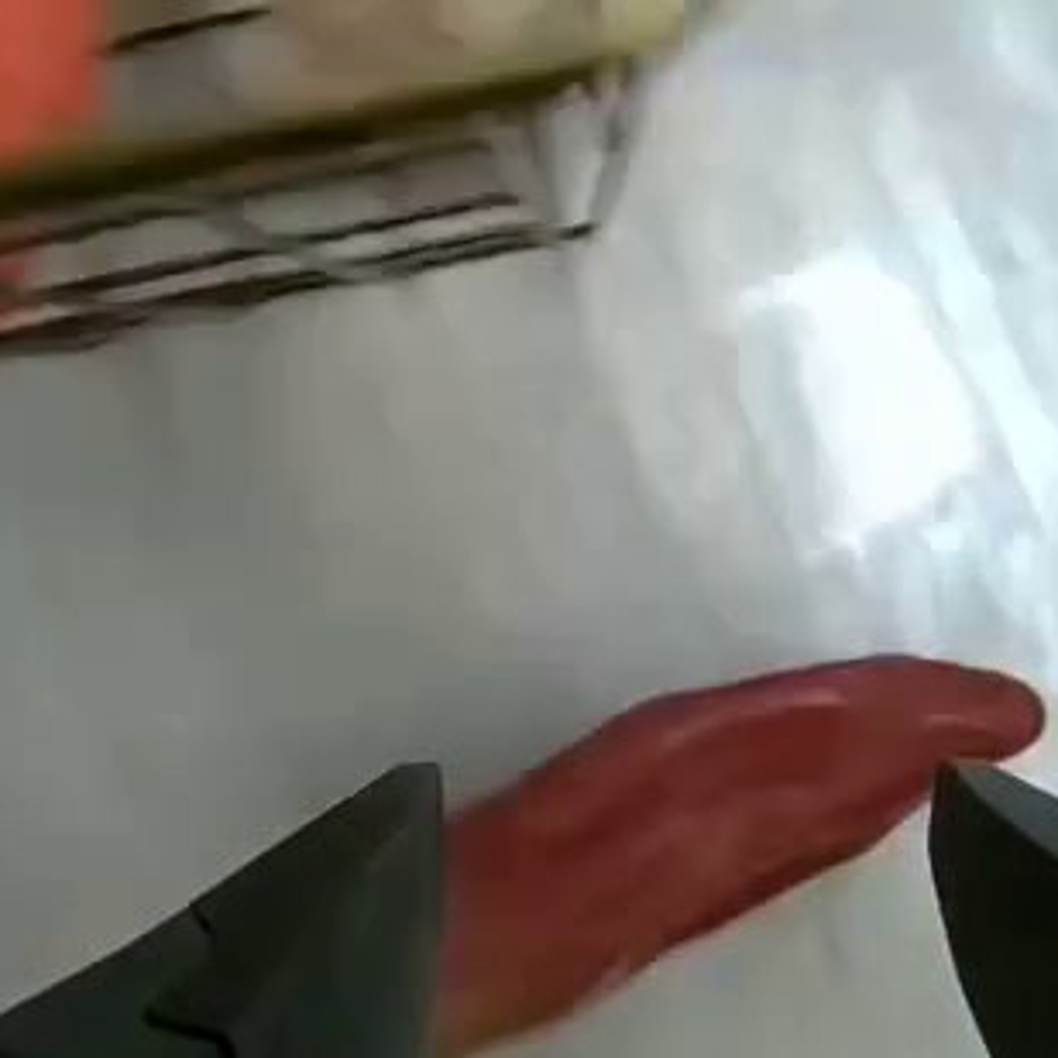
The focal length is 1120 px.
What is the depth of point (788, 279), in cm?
19.9
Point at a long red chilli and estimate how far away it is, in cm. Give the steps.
Position in the image: (747, 798)
Edge pixels: (640, 706), (751, 908)
Span in the image = sqrt((751 - 640)^2 + (908 - 706)^2) = 230 px
True span ≈ 3.6 cm
Distance from the camera = focal length * true span / span in the image = 1120 * 3.6 / 230 = 17.5 cm
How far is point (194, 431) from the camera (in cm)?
20.9
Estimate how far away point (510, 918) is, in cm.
16.7
